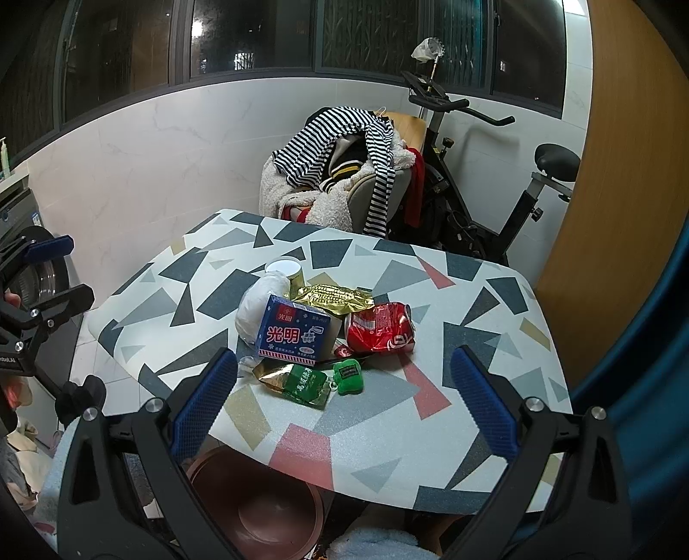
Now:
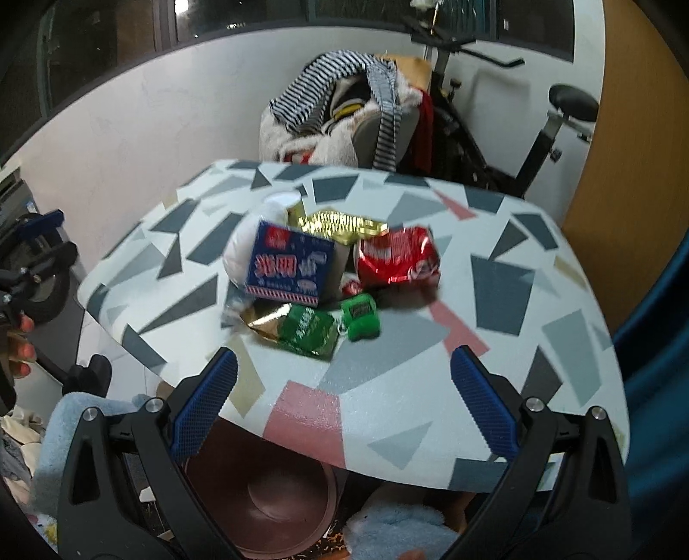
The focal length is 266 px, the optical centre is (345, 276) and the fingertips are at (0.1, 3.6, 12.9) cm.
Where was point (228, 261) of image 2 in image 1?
[239, 322]
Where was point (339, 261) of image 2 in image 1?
[333, 331]
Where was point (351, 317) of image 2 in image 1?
[340, 376]
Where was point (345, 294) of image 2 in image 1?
[336, 356]
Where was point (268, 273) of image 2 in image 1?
[276, 340]
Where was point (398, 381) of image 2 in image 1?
[376, 427]
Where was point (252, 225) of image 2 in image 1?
[262, 296]
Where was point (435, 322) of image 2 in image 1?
[408, 381]
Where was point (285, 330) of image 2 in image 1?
[288, 384]
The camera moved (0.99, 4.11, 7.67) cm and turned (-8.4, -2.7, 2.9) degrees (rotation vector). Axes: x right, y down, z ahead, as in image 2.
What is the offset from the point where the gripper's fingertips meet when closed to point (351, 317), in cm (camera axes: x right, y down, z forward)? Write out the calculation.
Match in image 1: (340, 376)
Lens distortion: too large to triangulate
Depth ≈ 28.6 cm
Right of the camera = (x − centre x) × depth ÷ focal length = (351 − 345) × 28.6 ÷ 266 = 0.6 cm
Down from the camera = (y − centre y) × depth ÷ focal length = (317 − 276) × 28.6 ÷ 266 = 4.4 cm
Offset = (right, down, depth) − fingertips = (0.6, 4.4, 28.6) − (0.1, 3.6, 12.9) = (0.5, 0.8, 15.7) cm
If I closed now, would that point be between the fingertips? no
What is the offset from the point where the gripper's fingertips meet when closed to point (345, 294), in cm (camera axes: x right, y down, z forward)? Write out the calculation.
Match in image 1: (336, 356)
Lens distortion: too large to triangulate
Depth ≈ 32.5 cm
Right of the camera = (x − centre x) × depth ÷ focal length = (345 − 345) × 32.5 ÷ 266 = 0.0 cm
Down from the camera = (y − centre y) × depth ÷ focal length = (294 − 276) × 32.5 ÷ 266 = 2.2 cm
Offset = (right, down, depth) − fingertips = (0.0, 2.2, 32.5) − (0.1, 3.6, 12.9) = (-0.1, -1.4, 19.6) cm
If I closed now, would that point be between the fingertips? no
